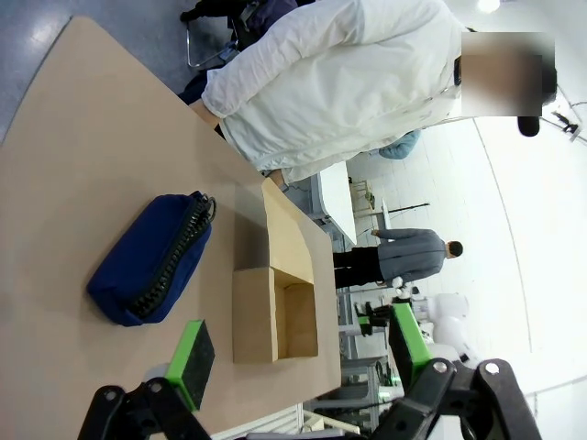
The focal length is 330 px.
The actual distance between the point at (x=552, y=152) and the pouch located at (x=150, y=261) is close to 17.6 feet.
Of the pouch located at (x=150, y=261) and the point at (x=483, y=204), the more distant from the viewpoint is the point at (x=483, y=204).
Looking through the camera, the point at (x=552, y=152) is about 12.4 feet away.
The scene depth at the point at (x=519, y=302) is 11.6 feet.
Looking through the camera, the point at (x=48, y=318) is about 0.9 feet away.
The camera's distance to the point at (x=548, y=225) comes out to 11.8 feet.
